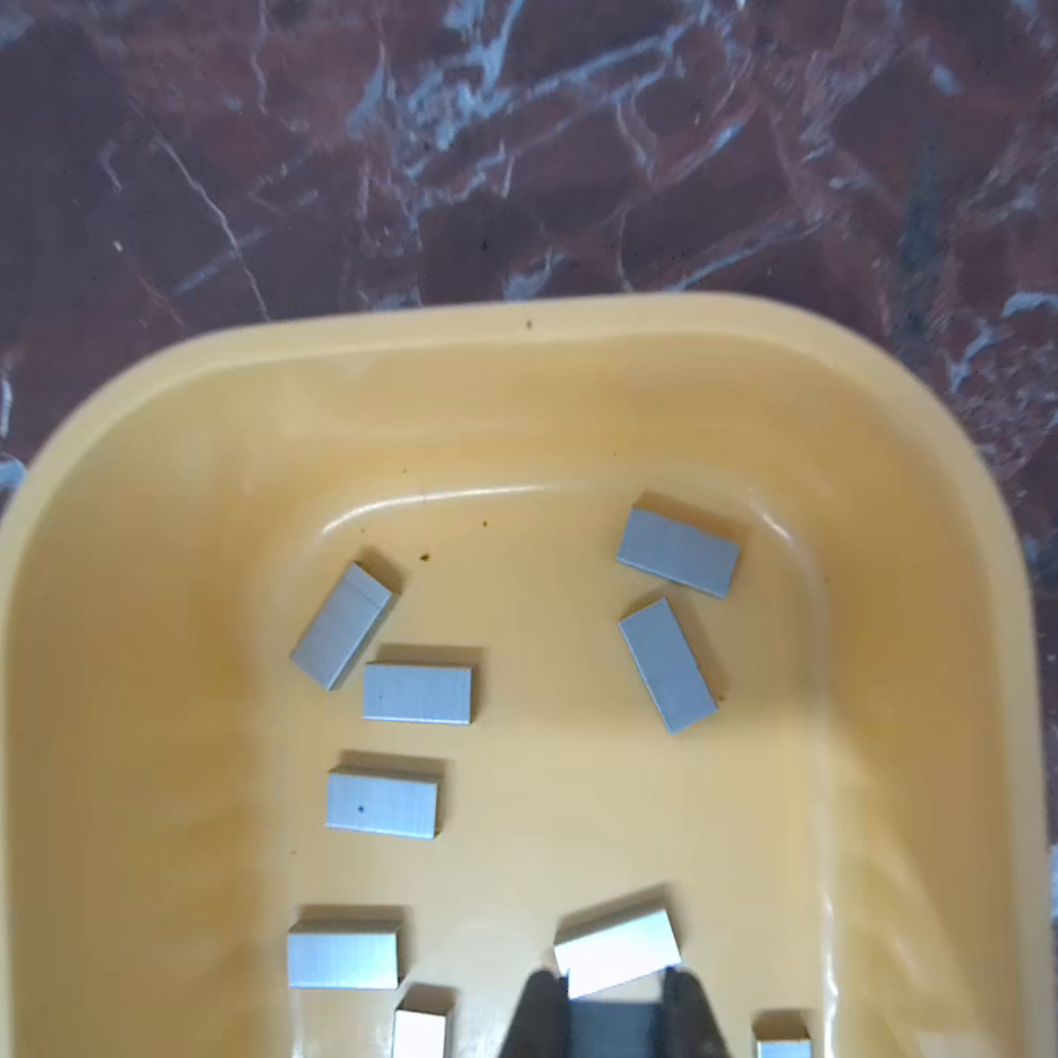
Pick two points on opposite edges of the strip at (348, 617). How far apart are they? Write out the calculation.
Physical size ≈ 2.7 cm
Opposite edges: (309, 676), (374, 578)
Size in pixels = √((374 - 309)² + (676 - 578)²) = 118 px
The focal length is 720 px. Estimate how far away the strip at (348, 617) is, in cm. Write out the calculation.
Distance = focal length × physical size / size in pixels = 720 × 2.7 / 118 = 16.5 cm
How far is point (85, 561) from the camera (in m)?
0.12
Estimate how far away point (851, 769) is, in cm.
16.0
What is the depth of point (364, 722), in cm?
17.3
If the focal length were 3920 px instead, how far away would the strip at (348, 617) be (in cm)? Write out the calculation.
Distance = focal length × physical size / size in pixels = 3920 × 2.7 / 118 = 89.7 cm
